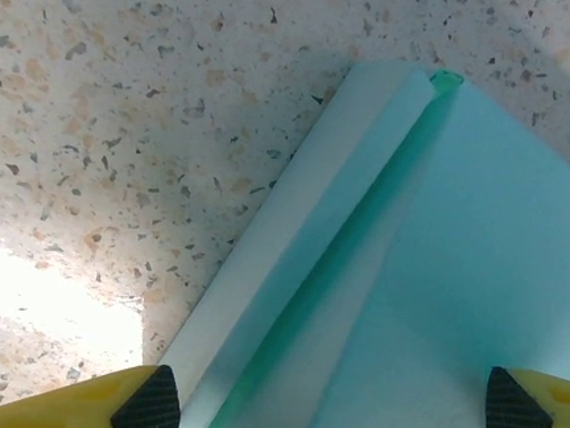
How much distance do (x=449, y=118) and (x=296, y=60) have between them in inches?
1.82

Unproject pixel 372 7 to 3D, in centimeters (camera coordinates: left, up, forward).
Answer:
(-2.1, 4.9, 12.0)

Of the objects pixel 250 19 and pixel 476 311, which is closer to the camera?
pixel 476 311

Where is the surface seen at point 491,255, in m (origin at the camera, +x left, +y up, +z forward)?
(-0.037, -0.008, 0.090)

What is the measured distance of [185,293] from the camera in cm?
13.4

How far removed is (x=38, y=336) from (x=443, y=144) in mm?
106

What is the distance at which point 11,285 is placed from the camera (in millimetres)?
125

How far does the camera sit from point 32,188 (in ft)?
0.388

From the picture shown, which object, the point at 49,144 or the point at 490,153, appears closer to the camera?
the point at 490,153

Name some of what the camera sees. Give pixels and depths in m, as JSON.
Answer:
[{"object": "worktop", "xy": [99, 49], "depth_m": 0.112}]

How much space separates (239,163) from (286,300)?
41 mm

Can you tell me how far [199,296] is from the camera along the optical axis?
0.135 metres

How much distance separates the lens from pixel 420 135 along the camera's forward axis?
91mm

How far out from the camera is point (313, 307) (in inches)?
3.79

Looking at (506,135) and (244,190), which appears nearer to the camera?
(506,135)

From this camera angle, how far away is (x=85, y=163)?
0.119 m

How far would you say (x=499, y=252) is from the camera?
9.1 centimetres

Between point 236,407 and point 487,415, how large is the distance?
47 mm
